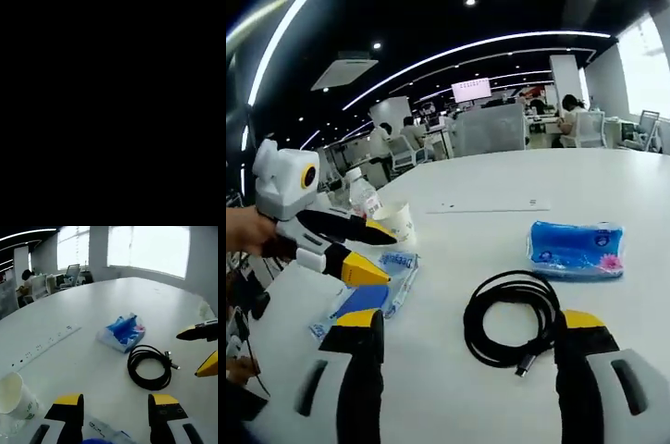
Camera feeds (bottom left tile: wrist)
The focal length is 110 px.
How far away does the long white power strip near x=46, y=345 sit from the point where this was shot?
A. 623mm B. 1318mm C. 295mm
C
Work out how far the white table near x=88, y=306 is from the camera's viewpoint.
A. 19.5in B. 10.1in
A
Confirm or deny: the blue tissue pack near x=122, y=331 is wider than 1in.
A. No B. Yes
B
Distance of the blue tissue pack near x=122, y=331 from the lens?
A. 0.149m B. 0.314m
B
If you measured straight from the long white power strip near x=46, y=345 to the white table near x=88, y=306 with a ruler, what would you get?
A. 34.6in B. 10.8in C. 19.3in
B
